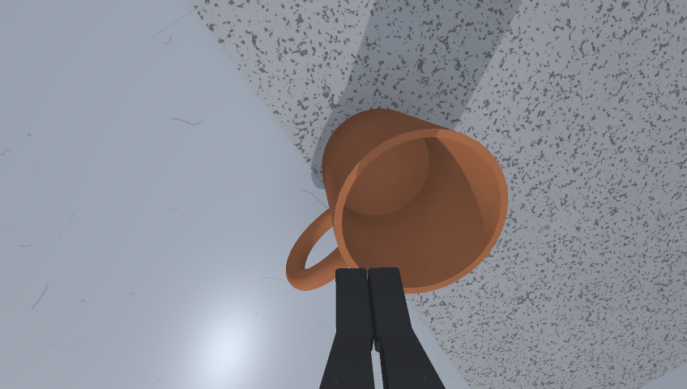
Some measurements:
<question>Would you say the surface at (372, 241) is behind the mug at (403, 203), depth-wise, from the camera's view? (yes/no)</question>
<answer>No.</answer>
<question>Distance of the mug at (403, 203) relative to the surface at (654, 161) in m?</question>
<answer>0.182 m.</answer>
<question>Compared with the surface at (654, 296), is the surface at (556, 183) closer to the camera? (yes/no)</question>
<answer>Yes.</answer>
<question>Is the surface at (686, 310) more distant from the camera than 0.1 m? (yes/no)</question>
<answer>Yes.</answer>
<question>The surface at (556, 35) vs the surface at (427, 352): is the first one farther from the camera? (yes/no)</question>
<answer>No.</answer>
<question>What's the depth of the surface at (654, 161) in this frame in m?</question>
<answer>0.222 m.</answer>
